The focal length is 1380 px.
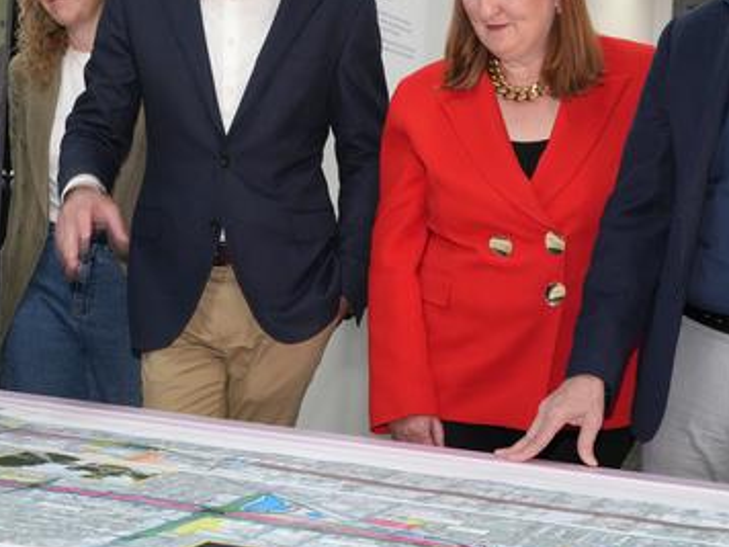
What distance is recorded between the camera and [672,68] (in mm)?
2063

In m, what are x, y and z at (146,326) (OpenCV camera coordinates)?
(-0.40, 0.10, 2.57)

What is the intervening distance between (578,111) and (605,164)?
11 centimetres

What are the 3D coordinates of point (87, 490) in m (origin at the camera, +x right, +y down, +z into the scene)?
(-0.25, 0.19, 1.25)

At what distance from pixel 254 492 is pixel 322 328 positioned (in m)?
1.32

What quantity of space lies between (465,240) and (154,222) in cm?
62

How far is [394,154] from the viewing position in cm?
242

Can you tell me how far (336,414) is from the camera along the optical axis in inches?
240

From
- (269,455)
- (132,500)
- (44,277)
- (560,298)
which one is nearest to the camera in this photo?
(132,500)

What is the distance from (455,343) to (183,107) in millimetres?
674

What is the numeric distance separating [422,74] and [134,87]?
0.58 metres

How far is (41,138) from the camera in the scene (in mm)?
3145

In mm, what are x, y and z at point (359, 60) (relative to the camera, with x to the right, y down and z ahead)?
(-10, -403, 2596)

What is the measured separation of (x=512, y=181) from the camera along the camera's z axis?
2.29m

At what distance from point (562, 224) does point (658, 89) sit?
0.31 meters

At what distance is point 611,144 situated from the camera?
2.33 meters

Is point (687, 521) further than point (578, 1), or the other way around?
point (578, 1)

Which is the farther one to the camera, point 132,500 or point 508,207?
point 508,207

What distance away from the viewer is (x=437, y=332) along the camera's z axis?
7.76 feet

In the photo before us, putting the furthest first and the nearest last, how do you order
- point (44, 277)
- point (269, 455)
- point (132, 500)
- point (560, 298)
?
point (44, 277)
point (560, 298)
point (269, 455)
point (132, 500)

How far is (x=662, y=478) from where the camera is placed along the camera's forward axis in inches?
59.5

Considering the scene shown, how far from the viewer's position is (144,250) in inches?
102

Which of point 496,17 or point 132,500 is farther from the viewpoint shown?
point 496,17
